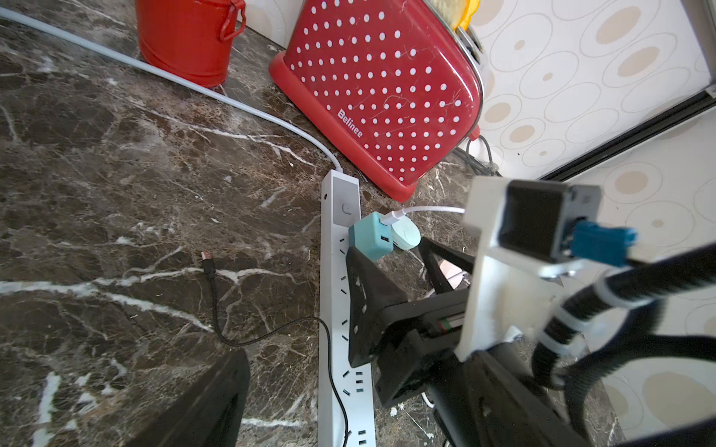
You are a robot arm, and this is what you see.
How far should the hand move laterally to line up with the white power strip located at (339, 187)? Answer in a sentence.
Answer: Taken left-right from the claw, the white power strip located at (339, 187) is located 20 millimeters left.
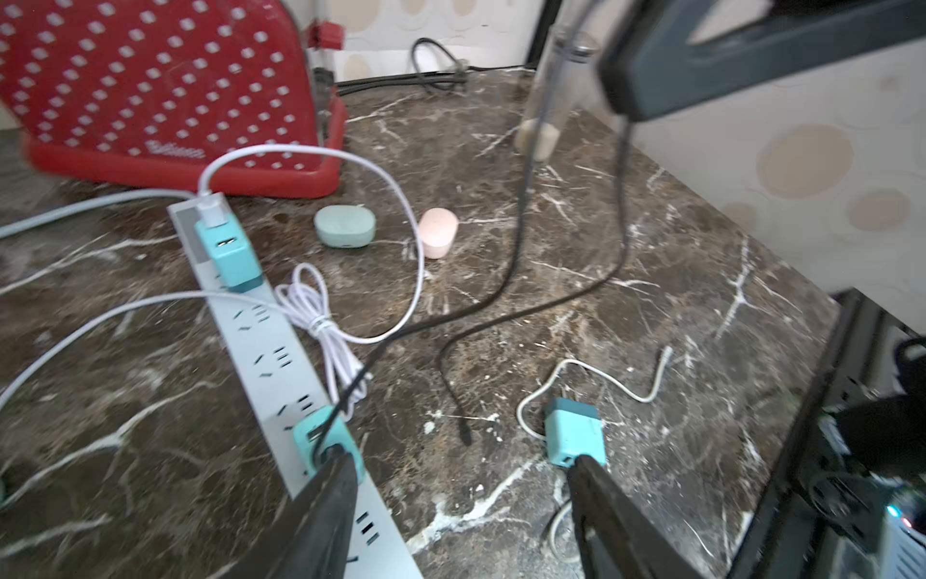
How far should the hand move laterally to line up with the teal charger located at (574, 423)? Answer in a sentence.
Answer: Taken left-right from the claw, the teal charger located at (574, 423) is located 94 millimeters right.
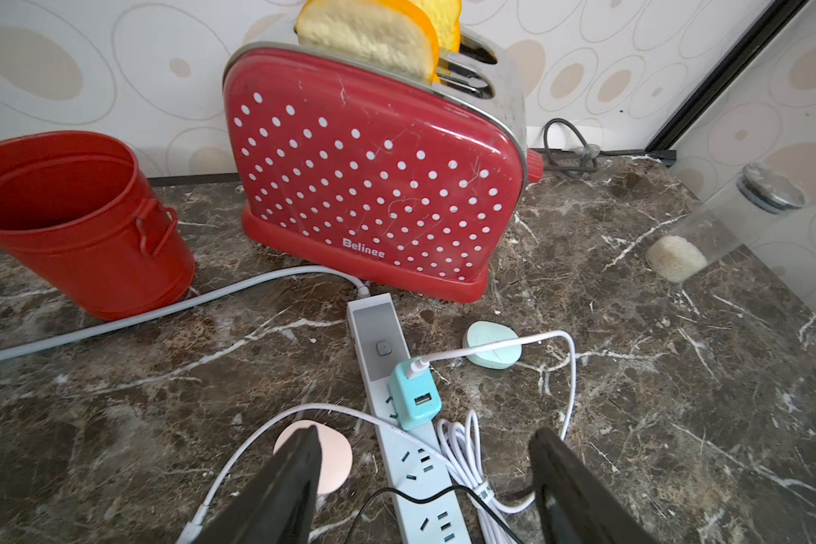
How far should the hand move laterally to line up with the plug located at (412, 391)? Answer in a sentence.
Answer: Taken left-right from the claw, the plug located at (412, 391) is located 7 millimeters left.
